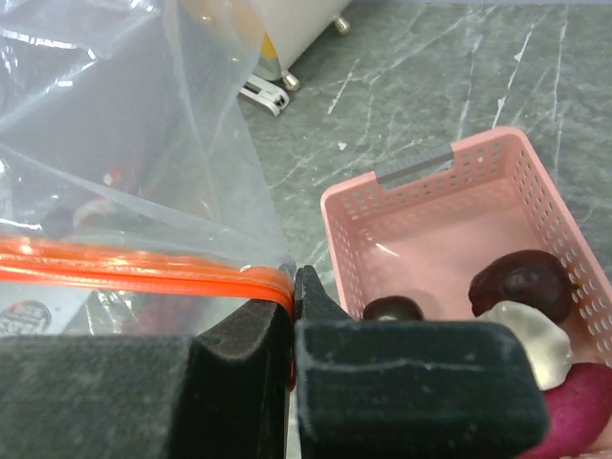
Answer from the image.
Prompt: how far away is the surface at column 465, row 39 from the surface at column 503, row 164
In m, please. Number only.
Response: 0.229

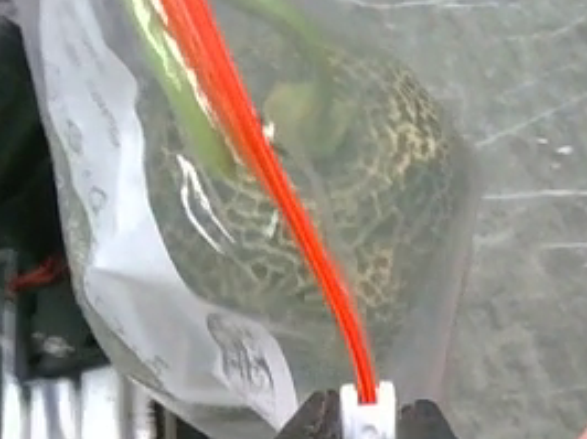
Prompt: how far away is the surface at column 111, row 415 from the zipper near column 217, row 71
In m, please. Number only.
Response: 0.332

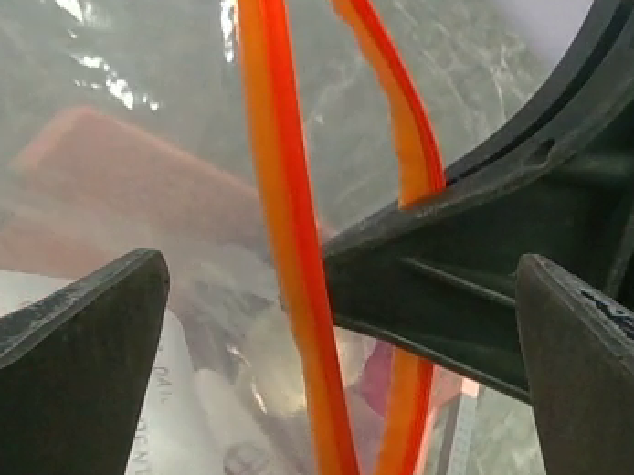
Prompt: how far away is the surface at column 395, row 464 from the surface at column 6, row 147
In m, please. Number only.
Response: 0.391

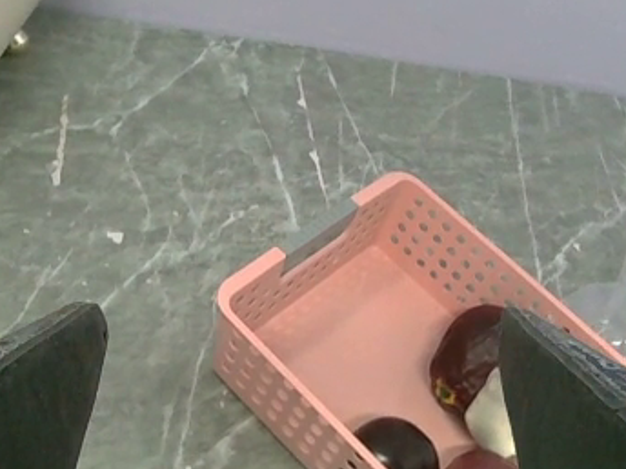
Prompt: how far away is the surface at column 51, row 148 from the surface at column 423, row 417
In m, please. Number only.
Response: 0.361

